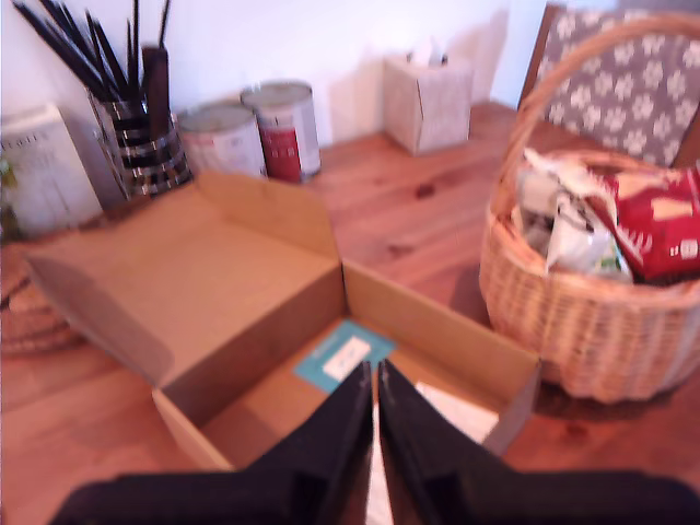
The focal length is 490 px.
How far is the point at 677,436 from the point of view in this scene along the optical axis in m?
0.37

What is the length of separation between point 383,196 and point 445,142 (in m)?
0.18

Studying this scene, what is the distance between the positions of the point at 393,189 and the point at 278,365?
1.143 feet

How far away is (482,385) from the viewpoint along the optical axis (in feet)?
1.32

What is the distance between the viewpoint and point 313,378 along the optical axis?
0.43m

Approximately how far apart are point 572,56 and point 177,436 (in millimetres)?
395

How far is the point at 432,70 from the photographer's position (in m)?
0.72

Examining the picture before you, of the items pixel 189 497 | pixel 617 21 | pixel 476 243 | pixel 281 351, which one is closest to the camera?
pixel 189 497

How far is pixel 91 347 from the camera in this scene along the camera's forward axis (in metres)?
0.48

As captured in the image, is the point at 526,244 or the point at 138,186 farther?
the point at 138,186

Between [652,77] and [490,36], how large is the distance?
28.5cm

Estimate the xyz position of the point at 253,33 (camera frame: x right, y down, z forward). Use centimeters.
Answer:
(-14.4, -32.4, 68.6)

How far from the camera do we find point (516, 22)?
0.89m

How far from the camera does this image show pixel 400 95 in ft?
2.54

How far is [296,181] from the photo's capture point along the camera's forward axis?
0.73 meters

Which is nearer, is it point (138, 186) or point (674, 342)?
point (674, 342)

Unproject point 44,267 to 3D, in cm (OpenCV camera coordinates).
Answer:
(-31.3, -0.1, 49.7)

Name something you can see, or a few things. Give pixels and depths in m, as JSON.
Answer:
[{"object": "box", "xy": [272, 316], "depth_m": 0.419}]
